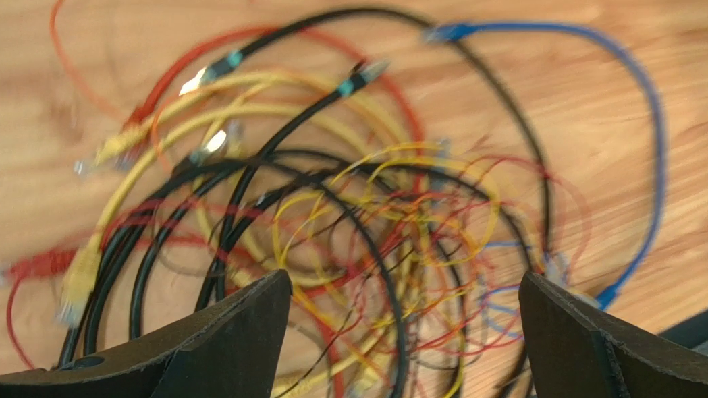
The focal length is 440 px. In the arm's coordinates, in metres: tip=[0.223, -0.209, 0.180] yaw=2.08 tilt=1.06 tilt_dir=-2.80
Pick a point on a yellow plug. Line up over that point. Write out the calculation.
Yellow plug: pixel (78, 283)
Where the gripper would land: (336, 291)
Offset right in the picture ~ -0.147 m
Offset up in the picture ~ 0.001 m
Picture right, in the arm's axes = (cos(yaw), sin(yaw)) = (cos(2.08), sin(2.08)) = (-0.487, 0.873)
Picture up, in the arm's axes = (-sin(yaw), cos(yaw)) = (-0.873, -0.487)
Move = offset right * picture right + offset up * picture up = -0.147 * (-0.487, 0.873) + 0.001 * (-0.873, -0.487) = (0.071, -0.129) m
Target = tip + move = (0.223, -0.209) + (0.071, -0.129) = (0.294, -0.338) m
Distance to move = sqrt(0.071**2 + (-0.129)**2) = 0.147 m
Lined up already (within 0.02 m)? 0.147 >= 0.02, so no
